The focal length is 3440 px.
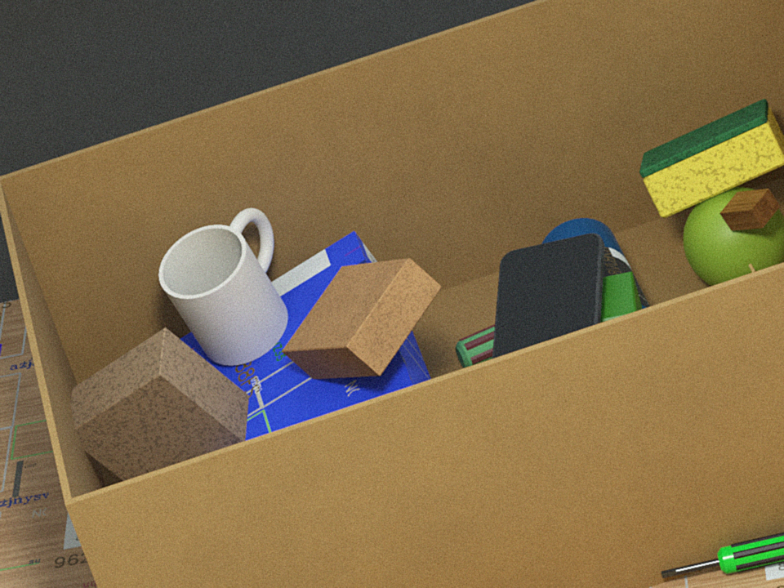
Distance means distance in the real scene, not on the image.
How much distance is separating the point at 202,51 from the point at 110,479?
1.766ft

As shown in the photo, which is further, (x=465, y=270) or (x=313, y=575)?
(x=465, y=270)

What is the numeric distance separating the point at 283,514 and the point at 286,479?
0.028 metres

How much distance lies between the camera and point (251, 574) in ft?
7.319

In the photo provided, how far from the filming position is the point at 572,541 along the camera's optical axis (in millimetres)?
2273

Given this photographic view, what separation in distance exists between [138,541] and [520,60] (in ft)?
1.750

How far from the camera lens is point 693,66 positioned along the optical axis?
2563 mm

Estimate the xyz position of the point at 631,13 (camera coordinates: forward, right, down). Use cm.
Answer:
(252.7, 17.6, -20.6)

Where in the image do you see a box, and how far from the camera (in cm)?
(362, 319), 234.5 cm

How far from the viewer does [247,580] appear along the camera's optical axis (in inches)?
87.90

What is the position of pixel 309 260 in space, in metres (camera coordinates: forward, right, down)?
(2.541, -0.061, -0.024)

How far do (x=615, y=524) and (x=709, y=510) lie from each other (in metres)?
0.064

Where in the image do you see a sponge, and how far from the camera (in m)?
(713, 158), 2.495 m

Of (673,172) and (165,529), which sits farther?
(673,172)

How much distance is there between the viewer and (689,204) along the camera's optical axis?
98.63 inches

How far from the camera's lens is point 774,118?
2.538 m

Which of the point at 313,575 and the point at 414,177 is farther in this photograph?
the point at 414,177

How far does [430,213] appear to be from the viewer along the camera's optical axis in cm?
258.6

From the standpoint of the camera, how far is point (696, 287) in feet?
8.378
